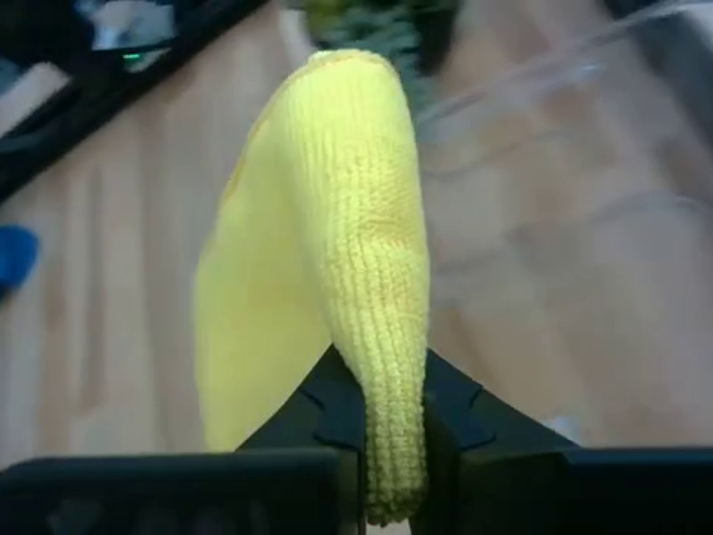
- depth to point <77, 318>: 404 millimeters
- viewer distance to point <167, 440>: 321 millimeters
- lens-to-point <336, 428> distance: 63 millimeters
